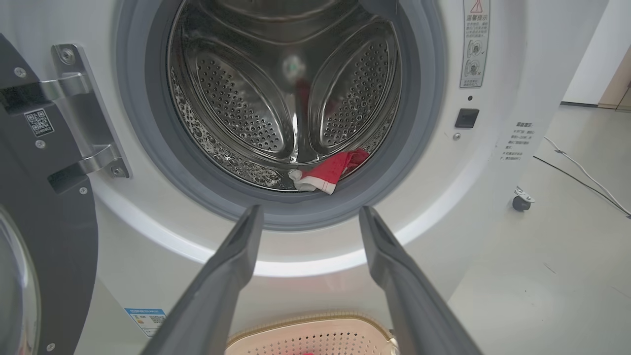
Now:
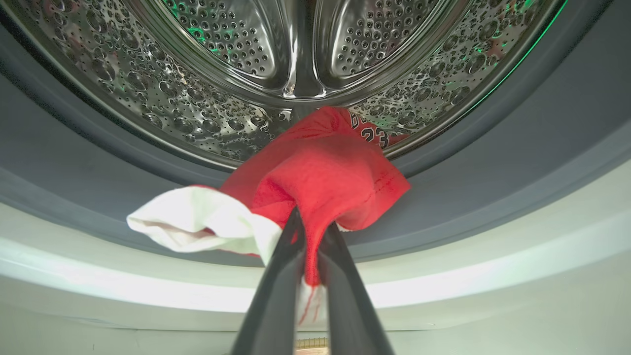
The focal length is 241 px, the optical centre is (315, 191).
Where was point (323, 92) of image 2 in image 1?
[317, 158]
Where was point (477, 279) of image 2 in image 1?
[410, 228]
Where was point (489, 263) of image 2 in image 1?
[412, 216]
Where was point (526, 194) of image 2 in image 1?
[399, 163]
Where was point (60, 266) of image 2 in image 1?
[174, 240]
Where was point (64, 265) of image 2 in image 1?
[176, 239]
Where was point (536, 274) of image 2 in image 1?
[436, 215]
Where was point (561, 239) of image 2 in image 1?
[438, 192]
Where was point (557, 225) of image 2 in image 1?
[430, 183]
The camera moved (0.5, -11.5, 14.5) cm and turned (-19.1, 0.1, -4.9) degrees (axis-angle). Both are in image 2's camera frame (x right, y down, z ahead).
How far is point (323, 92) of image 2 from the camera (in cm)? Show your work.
In image 1: (317, 158)
Lens distortion: small
With the camera's turn undone = (317, 158) rotated by (19.1, -0.1, 4.9) degrees = (324, 69)
Parallax in y = 69 - 92 = -23 px
Pixels from centre = 69 - 191 = -122 px
Depth = (focal length · move down - pixels from centre · move ahead) / parallax = (241 · (-11.5) - (-122) · 14.5) / (-23) = (-2771.5 - (-1769)) / (-23) = -1002.5 / (-23) = 43.6 cm
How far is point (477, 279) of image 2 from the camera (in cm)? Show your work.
In image 1: (410, 228)
Lens distortion: small
With the camera's turn undone = (410, 228) rotated by (19.1, -0.1, 4.9) degrees = (409, 155)
Parallax in y = 155 - 279 = -124 px
Pixels from centre = 155 - 191 = -36 px
Depth = (focal length · move down - pixels from centre · move ahead) / parallax = (241 · (-11.5) - (-36) · 14.5) / (-124) = (-2771.5 - (-522)) / (-124) = -2249.5 / (-124) = 18.1 cm
